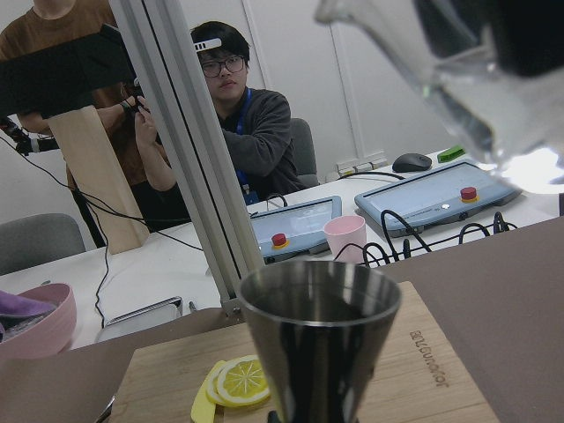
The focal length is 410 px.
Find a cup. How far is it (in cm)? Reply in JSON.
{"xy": [344, 229], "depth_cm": 74.5}
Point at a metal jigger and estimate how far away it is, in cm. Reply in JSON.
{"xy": [306, 312], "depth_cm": 13.5}
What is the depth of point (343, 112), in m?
2.35
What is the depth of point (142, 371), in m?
0.44
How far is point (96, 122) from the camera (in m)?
1.07
